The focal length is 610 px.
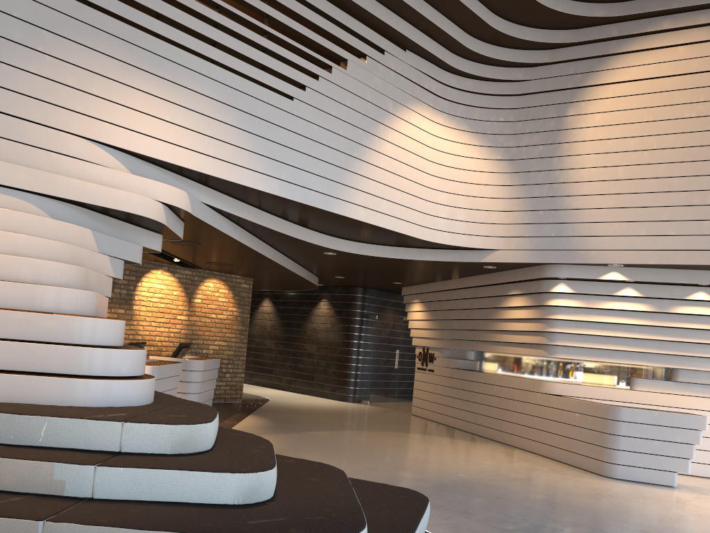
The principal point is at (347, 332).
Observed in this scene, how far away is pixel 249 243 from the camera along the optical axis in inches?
310

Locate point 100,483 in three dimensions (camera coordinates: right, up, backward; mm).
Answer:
(-1195, -728, -2957)

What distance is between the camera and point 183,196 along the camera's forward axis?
18.8ft

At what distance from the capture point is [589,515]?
18.8 ft

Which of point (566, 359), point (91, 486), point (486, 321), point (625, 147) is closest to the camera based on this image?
point (91, 486)

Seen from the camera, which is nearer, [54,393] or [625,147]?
[54,393]

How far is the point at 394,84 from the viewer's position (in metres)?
7.72

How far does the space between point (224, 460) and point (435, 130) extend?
638 centimetres

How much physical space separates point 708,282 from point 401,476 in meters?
4.62

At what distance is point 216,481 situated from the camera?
9.96 feet

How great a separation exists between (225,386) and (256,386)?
402 cm

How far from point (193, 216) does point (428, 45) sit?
4.01m

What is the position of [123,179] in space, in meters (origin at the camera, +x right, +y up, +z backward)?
(-1.91, 1.30, -5.20)

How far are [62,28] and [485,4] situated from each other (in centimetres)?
517

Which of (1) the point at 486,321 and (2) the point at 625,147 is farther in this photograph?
(1) the point at 486,321

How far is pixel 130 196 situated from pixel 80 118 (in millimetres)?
699

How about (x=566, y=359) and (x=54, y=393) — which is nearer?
(x=54, y=393)

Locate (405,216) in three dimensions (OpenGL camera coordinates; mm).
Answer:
(749, 1521, -7986)

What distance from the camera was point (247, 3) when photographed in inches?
240

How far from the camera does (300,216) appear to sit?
7.44 metres

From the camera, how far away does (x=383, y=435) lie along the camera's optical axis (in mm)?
9569

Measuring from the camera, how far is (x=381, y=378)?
45.9ft

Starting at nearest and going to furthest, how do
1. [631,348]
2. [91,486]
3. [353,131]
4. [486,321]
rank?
1. [91,486]
2. [353,131]
3. [631,348]
4. [486,321]
